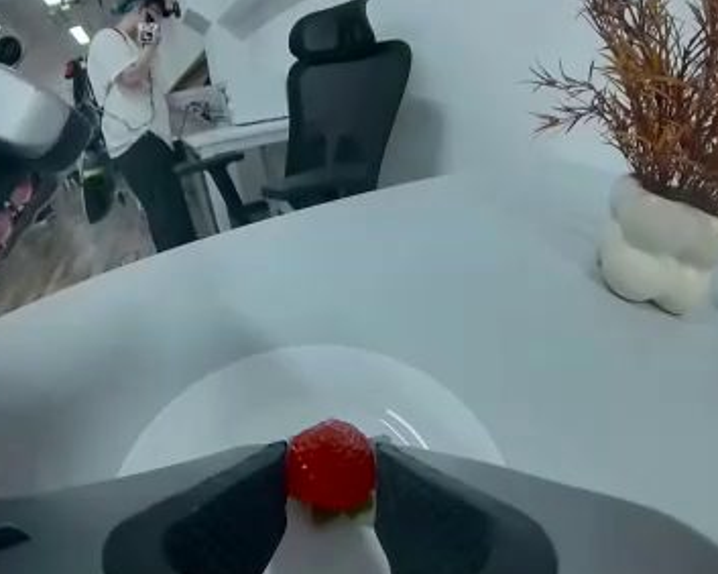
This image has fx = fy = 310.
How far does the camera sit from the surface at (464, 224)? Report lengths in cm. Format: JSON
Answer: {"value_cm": 30.9}
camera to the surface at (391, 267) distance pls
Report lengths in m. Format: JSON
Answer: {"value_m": 0.244}
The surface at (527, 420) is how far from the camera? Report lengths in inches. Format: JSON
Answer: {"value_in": 5.1}
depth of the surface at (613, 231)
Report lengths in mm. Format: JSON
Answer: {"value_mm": 206}
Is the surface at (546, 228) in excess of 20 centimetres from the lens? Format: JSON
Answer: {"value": true}
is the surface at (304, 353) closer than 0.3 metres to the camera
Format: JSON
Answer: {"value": true}
